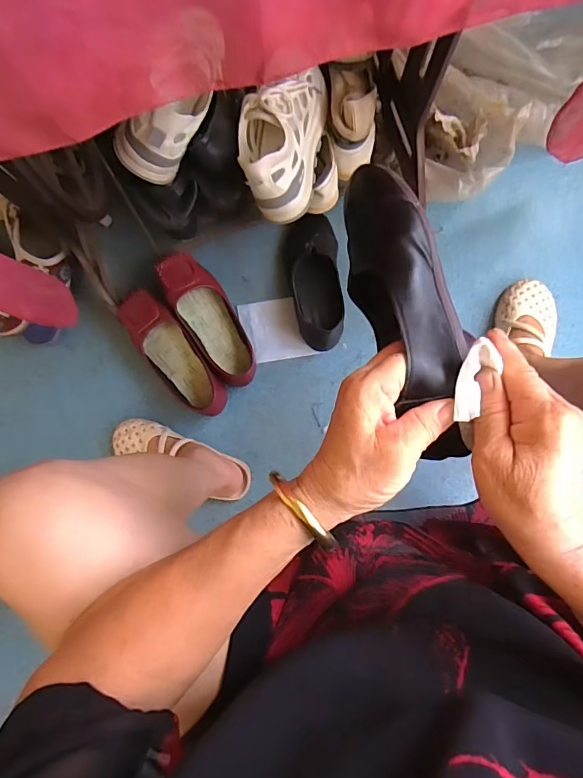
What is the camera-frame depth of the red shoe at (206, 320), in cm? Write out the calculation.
Edges: (169, 256), (251, 381)
Physical size across the view ≈ 24.1 cm
Size in pixels = √((251 − 169)² + (381 − 256)²) = 149 px
Focal length ≈ 450 px
Distance from the camera = focal length × physical size / size in pixels = 450 × 24.1 / 149 = 72.8 cm
